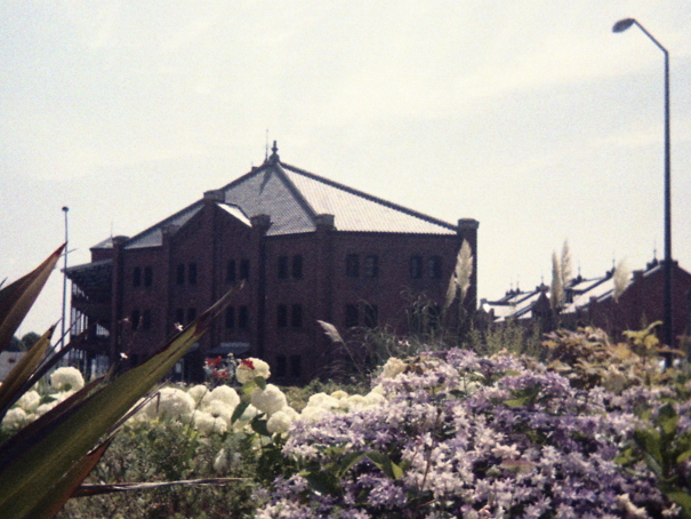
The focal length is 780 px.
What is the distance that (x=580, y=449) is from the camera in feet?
11.3

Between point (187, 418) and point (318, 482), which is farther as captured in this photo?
point (187, 418)

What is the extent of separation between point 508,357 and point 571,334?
919 millimetres

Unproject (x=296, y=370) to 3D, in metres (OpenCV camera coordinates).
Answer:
(-2.00, 4.50, 31.33)

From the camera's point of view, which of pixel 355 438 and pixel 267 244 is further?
pixel 267 244

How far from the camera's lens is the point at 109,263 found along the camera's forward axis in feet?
117

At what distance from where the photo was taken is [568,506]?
2.99 meters

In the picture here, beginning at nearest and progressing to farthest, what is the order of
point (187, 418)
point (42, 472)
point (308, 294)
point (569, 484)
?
1. point (42, 472)
2. point (569, 484)
3. point (187, 418)
4. point (308, 294)

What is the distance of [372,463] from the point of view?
10.9ft

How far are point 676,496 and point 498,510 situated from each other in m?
0.70

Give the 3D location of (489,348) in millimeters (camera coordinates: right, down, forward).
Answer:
(1188, 740, 6590)

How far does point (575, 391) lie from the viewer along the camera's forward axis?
3.73 meters

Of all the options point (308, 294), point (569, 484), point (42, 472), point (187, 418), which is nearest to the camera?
point (42, 472)

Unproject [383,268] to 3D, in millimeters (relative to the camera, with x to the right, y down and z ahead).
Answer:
(1475, 355, 31525)

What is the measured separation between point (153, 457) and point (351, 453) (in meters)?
1.03

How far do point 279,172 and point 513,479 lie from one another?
107ft

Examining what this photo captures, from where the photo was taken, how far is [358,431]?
343cm

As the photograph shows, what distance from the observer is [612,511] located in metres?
3.18

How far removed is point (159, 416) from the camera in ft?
13.9

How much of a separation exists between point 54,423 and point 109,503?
1.99m

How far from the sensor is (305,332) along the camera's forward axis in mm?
31116

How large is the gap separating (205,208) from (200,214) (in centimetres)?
35

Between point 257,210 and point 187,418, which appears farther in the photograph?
point 257,210
